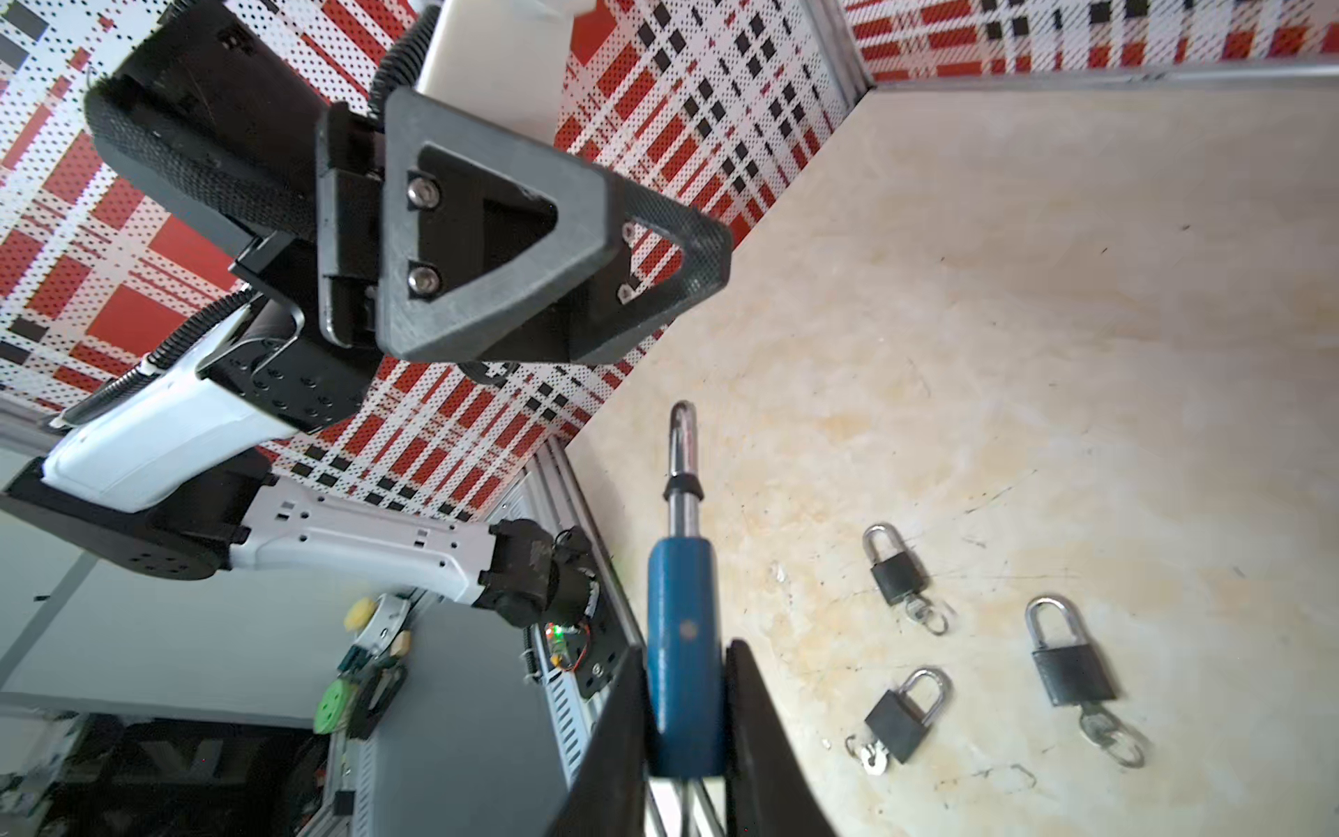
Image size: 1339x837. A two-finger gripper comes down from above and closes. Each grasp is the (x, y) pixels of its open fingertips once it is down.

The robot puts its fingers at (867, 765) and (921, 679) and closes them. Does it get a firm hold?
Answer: Yes

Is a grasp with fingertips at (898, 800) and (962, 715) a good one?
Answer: No

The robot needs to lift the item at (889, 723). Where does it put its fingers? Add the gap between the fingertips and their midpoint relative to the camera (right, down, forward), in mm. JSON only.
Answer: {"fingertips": [[874, 757], [920, 695]], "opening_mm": 52, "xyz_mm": [153, 209, 329]}

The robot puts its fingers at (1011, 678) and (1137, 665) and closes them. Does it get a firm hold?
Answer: Yes

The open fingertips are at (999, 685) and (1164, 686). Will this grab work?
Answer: Yes

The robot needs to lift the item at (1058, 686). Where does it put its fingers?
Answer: [[1024, 686], [1130, 675]]

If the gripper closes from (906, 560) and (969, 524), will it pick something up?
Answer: No

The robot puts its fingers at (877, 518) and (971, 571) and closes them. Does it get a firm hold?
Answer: No

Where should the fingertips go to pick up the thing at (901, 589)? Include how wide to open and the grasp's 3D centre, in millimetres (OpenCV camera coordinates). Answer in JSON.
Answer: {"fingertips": [[869, 594], [930, 561]], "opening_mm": 53, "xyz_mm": [175, 125, 373]}

